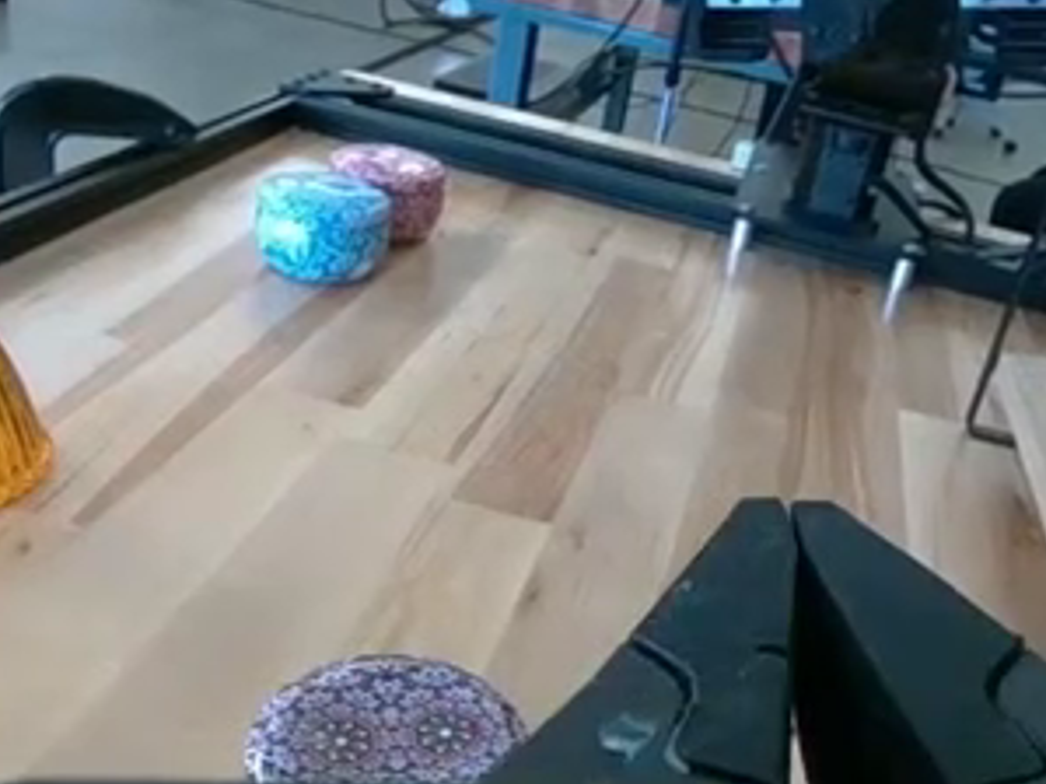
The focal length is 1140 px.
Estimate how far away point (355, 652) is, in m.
0.333
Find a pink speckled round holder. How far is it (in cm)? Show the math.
Pixel: (390, 719)
Edges: (257, 721), (519, 721)
Span in pixels = 519 - 257 = 262 px
Physical span ≈ 5.9 cm
Distance from the camera = focal length * physical span / span in pixels = 1140 * 5.9 / 262 = 25.7 cm
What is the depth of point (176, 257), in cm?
54.4
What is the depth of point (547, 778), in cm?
5.9
